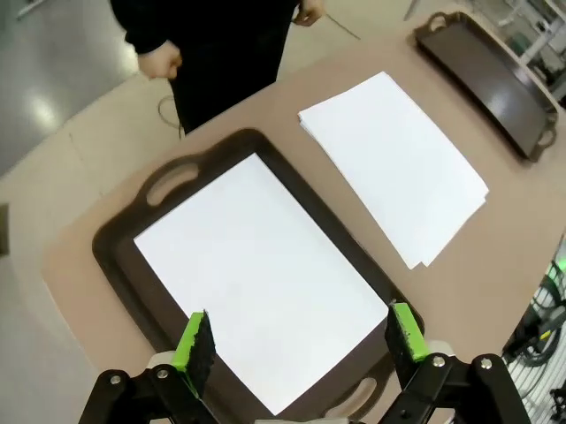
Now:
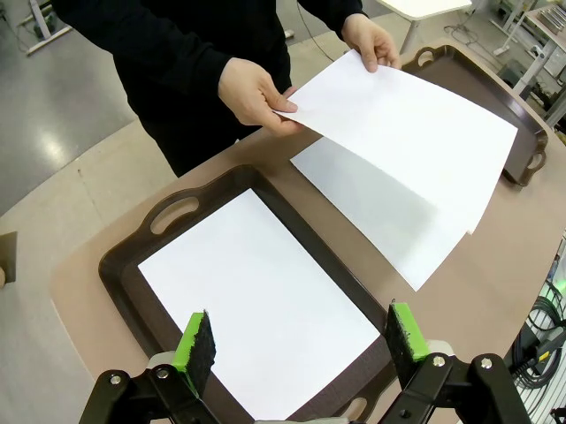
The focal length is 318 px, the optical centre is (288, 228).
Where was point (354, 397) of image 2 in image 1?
[363, 377]
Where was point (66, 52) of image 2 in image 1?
[56, 16]
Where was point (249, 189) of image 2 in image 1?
[253, 154]
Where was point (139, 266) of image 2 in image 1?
[135, 241]
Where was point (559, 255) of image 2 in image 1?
[564, 234]
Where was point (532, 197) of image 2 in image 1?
[542, 174]
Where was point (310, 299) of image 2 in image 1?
[319, 274]
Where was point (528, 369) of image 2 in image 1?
[529, 347]
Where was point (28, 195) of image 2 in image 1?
[19, 164]
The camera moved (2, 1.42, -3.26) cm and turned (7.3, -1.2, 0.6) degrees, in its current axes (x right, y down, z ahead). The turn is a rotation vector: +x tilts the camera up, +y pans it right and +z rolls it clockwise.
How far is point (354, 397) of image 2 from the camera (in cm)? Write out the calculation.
Match in image 1: (363, 377)
Lens distortion: too large to triangulate
Depth by eye ≈ 39.6 cm
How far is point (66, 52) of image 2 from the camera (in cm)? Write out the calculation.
Match in image 1: (56, 16)
Lens distortion: too large to triangulate
Depth by eye ≈ 185.4 cm
